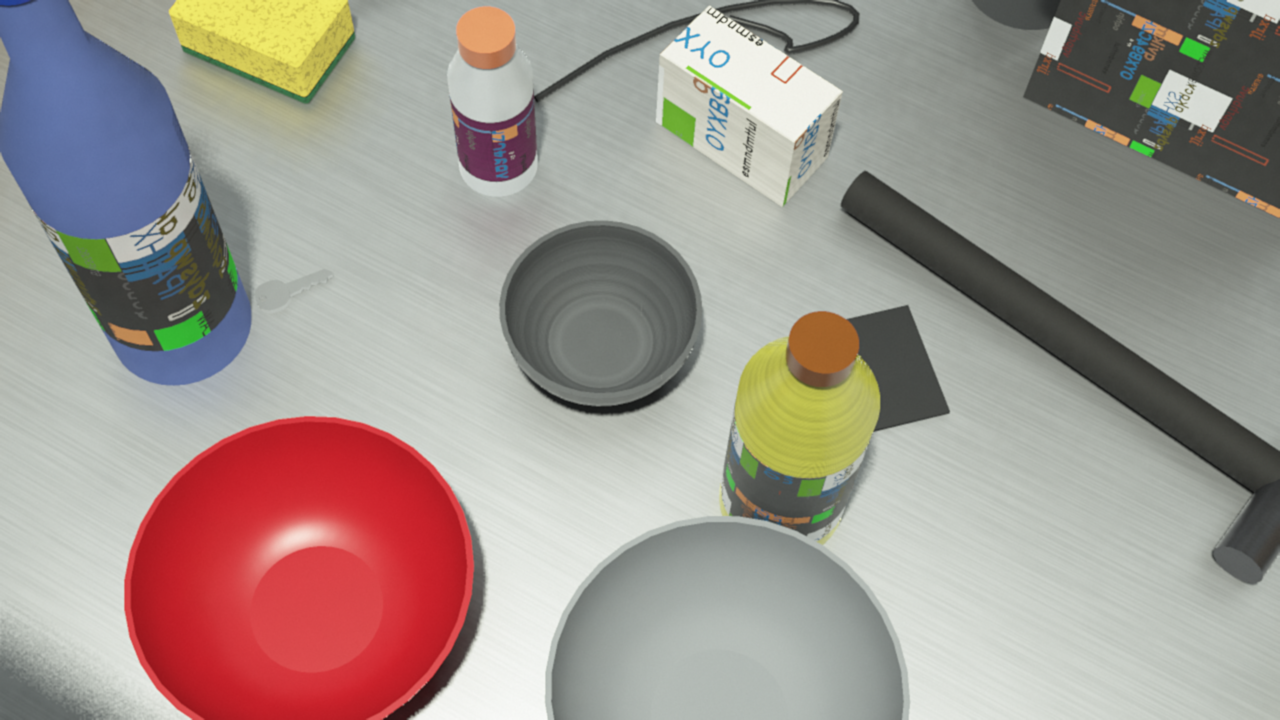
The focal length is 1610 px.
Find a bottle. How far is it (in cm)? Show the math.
Location: (492, 104)
Opposite edges: (451, 106), (533, 96)
Span in the image = sqrt((533 - 451)^2 + (106 - 96)^2) = 83 px
Real span: about 4.3 cm
Depth = focal length * real span / span in the image = 1610 * 4.3 / 83 = 83.4 cm
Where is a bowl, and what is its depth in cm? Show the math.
Location: (299, 575)
Opposite edges: (126, 568), (473, 568)
Span in the image = 473 - 126 = 347 px
Real span: about 16.2 cm
Depth = focal length * real span / span in the image = 1610 * 16.2 / 347 = 75.2 cm
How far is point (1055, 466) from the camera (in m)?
0.850
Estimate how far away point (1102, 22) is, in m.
0.877
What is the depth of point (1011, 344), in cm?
88.3
